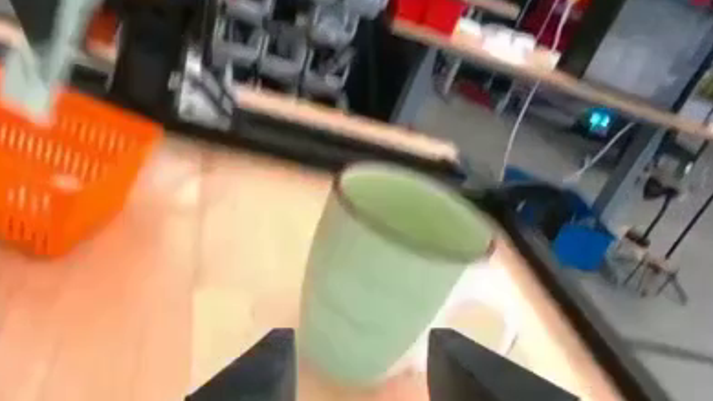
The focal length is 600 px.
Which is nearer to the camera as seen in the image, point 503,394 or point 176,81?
point 503,394

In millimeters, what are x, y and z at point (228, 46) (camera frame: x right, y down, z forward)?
(-462, -545, 2130)

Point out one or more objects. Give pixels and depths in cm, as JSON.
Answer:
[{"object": "packet", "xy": [57, 24], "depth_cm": 18.3}]

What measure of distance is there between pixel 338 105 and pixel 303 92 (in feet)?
0.457

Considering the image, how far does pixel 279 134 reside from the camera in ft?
1.847

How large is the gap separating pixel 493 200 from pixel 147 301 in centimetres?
39.2

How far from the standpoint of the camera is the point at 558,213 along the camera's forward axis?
0.648 m

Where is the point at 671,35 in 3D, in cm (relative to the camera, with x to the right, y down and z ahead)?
(111.2, -58.0, 227.0)

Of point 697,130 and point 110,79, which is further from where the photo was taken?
point 697,130

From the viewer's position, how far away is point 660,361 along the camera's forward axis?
90.19 inches

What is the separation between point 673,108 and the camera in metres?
2.429

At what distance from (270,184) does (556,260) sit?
0.263 metres

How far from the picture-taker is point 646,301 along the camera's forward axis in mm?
2733

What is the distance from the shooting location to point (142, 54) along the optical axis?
0.486 metres

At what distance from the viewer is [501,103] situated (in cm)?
402.6

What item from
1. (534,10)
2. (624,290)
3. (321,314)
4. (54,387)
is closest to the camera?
(54,387)

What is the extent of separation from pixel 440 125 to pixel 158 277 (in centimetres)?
313.0

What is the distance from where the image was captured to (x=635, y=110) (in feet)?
7.692
